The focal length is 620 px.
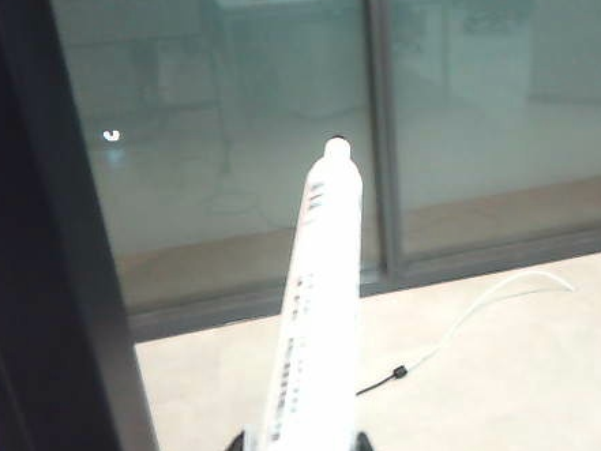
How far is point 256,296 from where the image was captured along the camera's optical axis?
1.871 metres

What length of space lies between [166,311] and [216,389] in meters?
0.346

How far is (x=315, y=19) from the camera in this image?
1541 millimetres

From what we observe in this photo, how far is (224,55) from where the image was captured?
1.551 meters

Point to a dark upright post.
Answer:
(27, 288)

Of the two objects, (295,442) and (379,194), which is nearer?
(295,442)

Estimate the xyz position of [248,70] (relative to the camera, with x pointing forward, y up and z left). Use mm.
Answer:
(1577, 394, 130)

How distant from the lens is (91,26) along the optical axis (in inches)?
58.45

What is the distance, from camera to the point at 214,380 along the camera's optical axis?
5.376 feet

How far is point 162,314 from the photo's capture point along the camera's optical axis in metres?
1.852

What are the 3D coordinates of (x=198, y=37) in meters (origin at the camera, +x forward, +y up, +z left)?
(1.524, 0.457, 0.247)

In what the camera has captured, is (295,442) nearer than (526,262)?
Yes

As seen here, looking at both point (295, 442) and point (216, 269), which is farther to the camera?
point (216, 269)

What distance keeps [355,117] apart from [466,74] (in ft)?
1.086

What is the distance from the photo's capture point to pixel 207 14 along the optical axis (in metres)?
1.504

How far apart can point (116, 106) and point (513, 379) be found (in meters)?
1.186

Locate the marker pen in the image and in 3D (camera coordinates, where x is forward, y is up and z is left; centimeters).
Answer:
(320, 315), at (11.7, -1.7, -0.4)

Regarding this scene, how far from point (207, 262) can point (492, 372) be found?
839 mm

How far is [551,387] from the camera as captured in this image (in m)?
1.462
